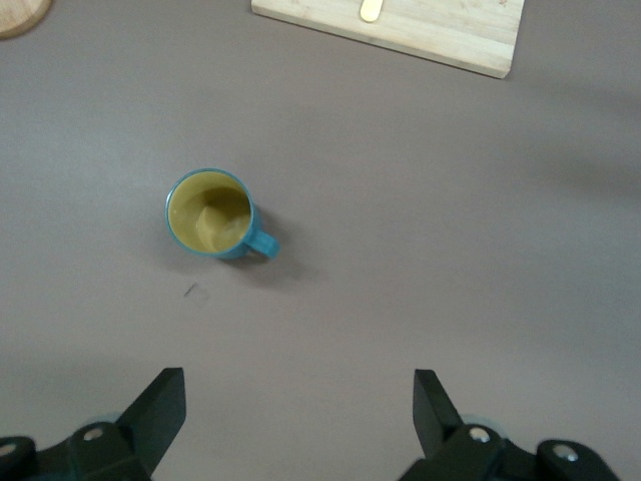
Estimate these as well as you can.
1. Say how far the board at x=430, y=36 is from the cup at x=210, y=212.
A) 616 millimeters B) 344 millimeters
B)
2. I want to know how far the cup at x=210, y=212 is from the camera.
A) 894 millimeters B) 449 millimeters C) 226 millimeters D) 1778 millimeters
B)
3. I want to know how far the surface at x=446, y=286 is from the camera.
A) 461 millimeters B) 1042 millimeters C) 693 millimeters D) 1566 millimeters
A)
4. Work out how far the board at x=430, y=36 is from the camera's viewpoint.
A) 477 millimeters B) 1816 millimeters C) 931 millimeters
A)
5. How far would I have to move to get from the surface at x=510, y=351 to the surface at x=586, y=238 in a straight line?
A) 346 millimeters B) 170 millimeters
B)
6. Tell me how far into the scene the surface at x=586, y=238 sits, measured from the camera.
A) 305 millimeters B) 475 millimeters C) 742 millimeters D) 195 millimeters
B)
7. Is the surface at x=510, y=351 in excess of 660 millimeters from the lens?
A) Yes B) No
B)
8. Give me the direct distance from the surface at x=615, y=27 to the surface at x=135, y=69.
A) 619 millimeters B) 378 millimeters C) 140 millimeters D) 230 millimeters
A)
